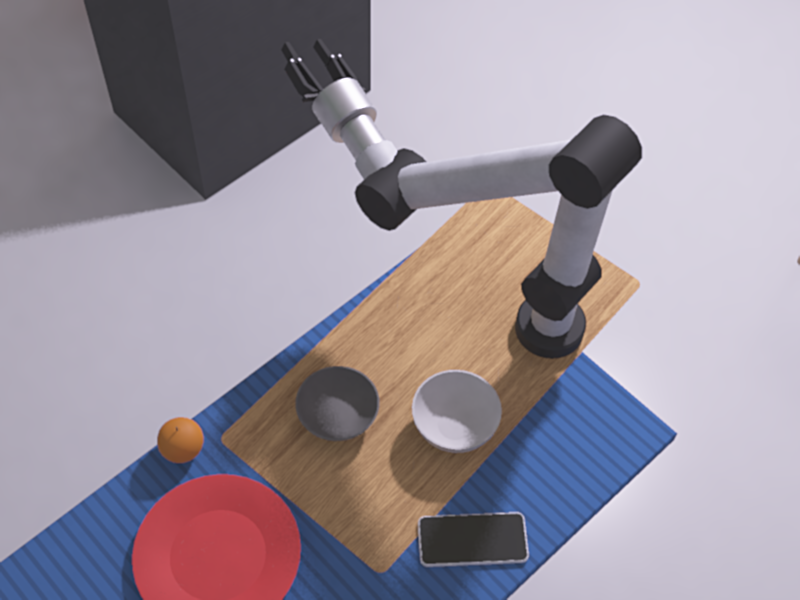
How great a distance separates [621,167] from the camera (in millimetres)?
1533

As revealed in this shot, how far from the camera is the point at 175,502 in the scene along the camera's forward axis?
1.737 metres

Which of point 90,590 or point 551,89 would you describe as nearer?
point 90,590

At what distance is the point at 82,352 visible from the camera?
106.57 inches

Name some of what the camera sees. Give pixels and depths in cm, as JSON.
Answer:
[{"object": "plate", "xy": [217, 543], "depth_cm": 171.4}]

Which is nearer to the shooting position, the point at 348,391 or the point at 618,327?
the point at 348,391

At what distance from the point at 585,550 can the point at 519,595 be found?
17.7 centimetres

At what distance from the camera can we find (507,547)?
1.716 metres

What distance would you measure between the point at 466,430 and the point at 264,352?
99.2cm

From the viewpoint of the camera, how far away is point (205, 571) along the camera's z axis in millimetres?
1690

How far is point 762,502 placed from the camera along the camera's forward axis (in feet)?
8.334

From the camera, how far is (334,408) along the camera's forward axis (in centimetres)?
184.1

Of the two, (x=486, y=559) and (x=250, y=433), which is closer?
(x=486, y=559)

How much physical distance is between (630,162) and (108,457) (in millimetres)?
1492

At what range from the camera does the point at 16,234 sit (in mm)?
2887

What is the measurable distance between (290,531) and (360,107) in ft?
2.138

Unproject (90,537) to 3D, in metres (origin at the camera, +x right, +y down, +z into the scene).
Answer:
(-0.460, 0.353, 1.719)

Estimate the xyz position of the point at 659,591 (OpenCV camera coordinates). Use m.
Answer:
(0.544, 0.611, 2.425)
